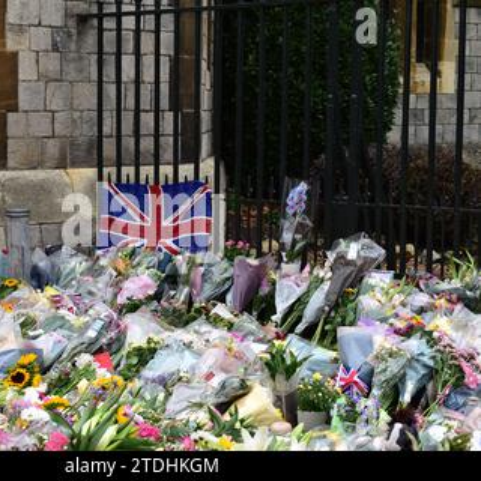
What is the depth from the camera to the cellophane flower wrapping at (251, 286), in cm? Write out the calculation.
Edge pixels: (245, 257), (239, 312)
True size parallel to the image plane ≈ 32.0 cm
Apparent size = √((245 - 239)² + (312 - 257)²) = 55 px
Focal length ≈ 2260 px
Distance = focal length · true size / apparent size = 2260 · 32.0 / 55 = 1314.9 cm
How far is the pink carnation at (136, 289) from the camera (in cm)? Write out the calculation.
Edge pixels: (117, 294), (157, 286)
True size parallel to the image plane ≈ 24.0 cm
Apparent size = √((157 - 117)² + (294 - 286)²) = 41 px
Distance = focal length · true size / apparent size = 2260 · 24.0 / 41 = 1322.9 cm
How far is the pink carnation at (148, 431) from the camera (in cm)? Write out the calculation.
Edge pixels: (138, 428), (161, 434)
True size parallel to the image plane ≈ 8.1 cm
Apparent size = √((161 - 138)² + (434 - 428)²) = 24 px
Distance = focal length · true size / apparent size = 2260 · 8.1 / 24 = 762.8 cm
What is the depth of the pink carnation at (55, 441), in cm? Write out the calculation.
Edge pixels: (44, 442), (69, 442)
True size parallel to the image plane ≈ 7.8 cm
Apparent size = 69 - 44 = 25 px
Distance = focal length · true size / apparent size = 2260 · 7.8 / 25 = 705.1 cm
